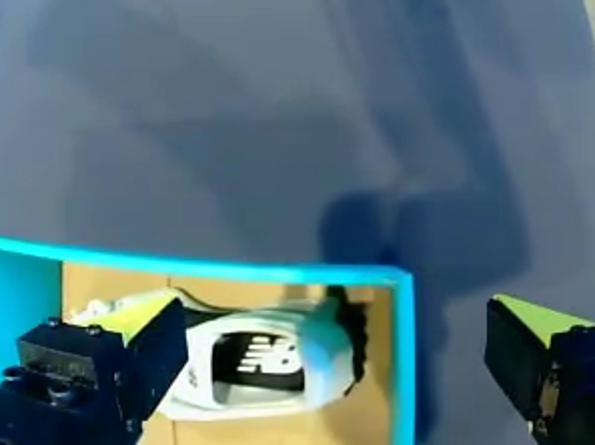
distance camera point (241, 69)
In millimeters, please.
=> About 419 mm.
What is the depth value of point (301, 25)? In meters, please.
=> The camera is 0.412 m from point (301, 25).
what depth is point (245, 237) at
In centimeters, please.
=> 40.0 cm or so.
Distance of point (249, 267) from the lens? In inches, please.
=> Its depth is about 10.0 in.
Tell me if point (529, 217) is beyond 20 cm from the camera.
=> Yes
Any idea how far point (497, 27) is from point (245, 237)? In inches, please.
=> Just about 13.2 in.
